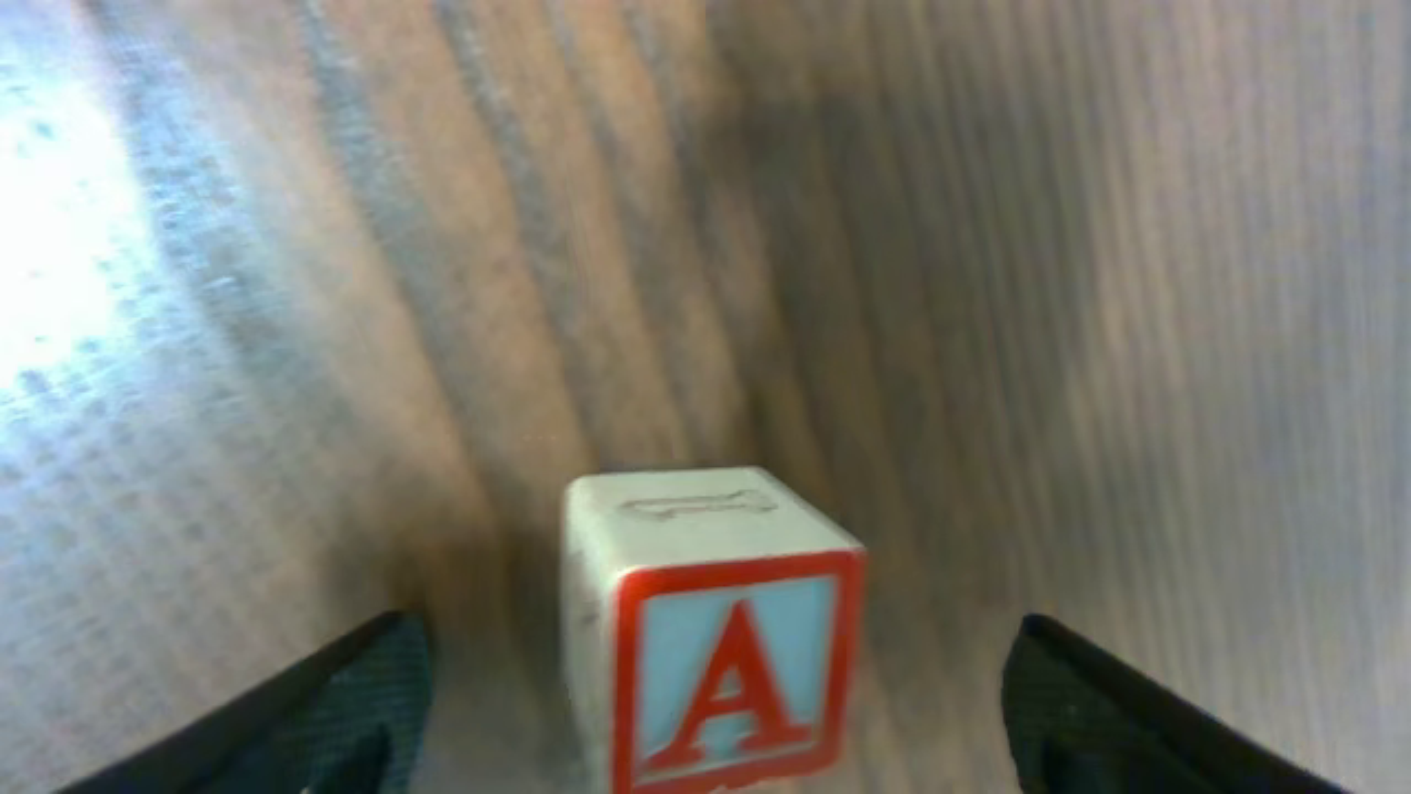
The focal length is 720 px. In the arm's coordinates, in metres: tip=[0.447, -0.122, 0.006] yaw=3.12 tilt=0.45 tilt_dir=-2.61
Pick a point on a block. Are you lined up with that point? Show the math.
Block: pixel (713, 570)
Going straight down, the gripper lands at: (703, 651)
Error right in the image ≈ -0.005 m
Error up in the image ≈ 0.019 m
Image right, in the arm's axes = (cos(yaw), sin(yaw)) = (cos(3.12), sin(3.12)) = (-1.000, 0.022)
Image up, in the arm's axes = (-sin(yaw), cos(yaw)) = (-0.022, -1.000)
Move = error right × image right + error up × image up = -0.005 × (-1.000, 0.022) + 0.019 × (-0.022, -1.000) = (0.005, -0.019) m
Goal = tip + move = (0.447, -0.122) + (0.005, -0.019) = (0.452, -0.141) m
Distance to move = √(0.005² + (-0.019)²) = 0.01965 m
Lined up (within 0.02 m)? 0.01965 < 0.02, so yes
